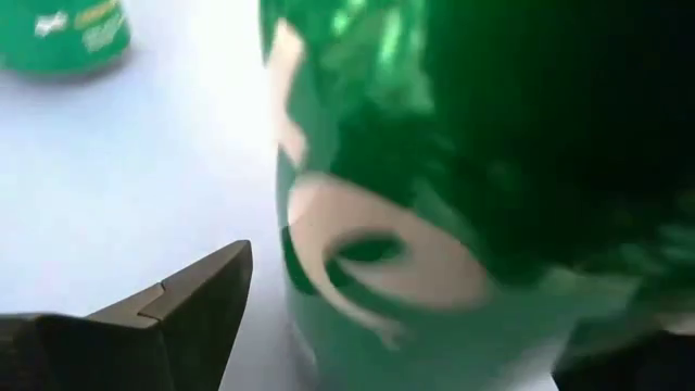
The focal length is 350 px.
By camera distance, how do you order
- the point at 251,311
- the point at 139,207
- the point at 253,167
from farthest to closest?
the point at 253,167, the point at 139,207, the point at 251,311

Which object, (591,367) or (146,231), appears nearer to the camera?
(591,367)

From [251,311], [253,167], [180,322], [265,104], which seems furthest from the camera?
[265,104]

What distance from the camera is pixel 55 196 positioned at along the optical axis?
134 millimetres

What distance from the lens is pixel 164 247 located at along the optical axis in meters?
0.124

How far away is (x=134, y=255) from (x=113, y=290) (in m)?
0.013

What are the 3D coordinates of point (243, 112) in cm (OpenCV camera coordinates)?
(-5.6, -4.5, 18.4)

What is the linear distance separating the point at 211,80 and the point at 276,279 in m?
0.134

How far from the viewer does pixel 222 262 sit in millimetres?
86

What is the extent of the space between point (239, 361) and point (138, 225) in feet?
0.215

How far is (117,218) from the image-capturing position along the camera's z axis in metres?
0.130

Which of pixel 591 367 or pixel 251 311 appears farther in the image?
pixel 251 311

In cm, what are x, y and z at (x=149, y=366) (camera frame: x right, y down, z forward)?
(-3.4, 2.9, 5.9)

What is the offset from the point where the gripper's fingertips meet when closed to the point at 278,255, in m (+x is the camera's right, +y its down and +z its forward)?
(-0.036, 0.003, 0.018)

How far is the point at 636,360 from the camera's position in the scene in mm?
65

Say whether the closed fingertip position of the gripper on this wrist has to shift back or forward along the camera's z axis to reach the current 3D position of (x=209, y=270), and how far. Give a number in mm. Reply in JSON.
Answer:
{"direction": "back", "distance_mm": 29}

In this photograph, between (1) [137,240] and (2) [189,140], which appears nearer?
(1) [137,240]

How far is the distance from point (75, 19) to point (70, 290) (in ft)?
0.408

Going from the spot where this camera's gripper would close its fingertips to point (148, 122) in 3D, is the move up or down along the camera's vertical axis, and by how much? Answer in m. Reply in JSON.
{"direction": "up", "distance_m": 0.055}

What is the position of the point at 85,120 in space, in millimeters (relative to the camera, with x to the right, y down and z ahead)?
(-125, -37, 164)

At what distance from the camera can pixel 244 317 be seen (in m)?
0.110

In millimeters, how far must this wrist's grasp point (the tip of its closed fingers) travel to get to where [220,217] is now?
67

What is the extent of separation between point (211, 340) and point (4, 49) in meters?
0.179

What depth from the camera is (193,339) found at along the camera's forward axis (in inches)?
2.85

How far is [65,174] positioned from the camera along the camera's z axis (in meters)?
0.141

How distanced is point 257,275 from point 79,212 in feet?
0.240

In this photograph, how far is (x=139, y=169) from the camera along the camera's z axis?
14.8 cm
